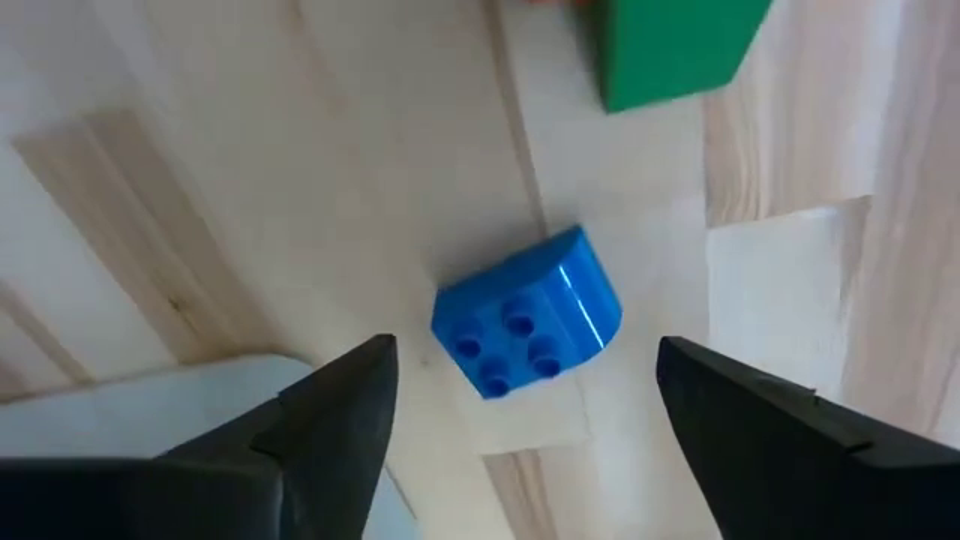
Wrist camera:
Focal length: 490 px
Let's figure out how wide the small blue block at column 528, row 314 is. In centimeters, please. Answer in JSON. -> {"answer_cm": 4.9}
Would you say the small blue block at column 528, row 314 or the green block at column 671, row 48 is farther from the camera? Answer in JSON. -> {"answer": "small blue block"}
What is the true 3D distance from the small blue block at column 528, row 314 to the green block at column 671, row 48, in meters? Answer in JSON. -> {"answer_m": 0.069}
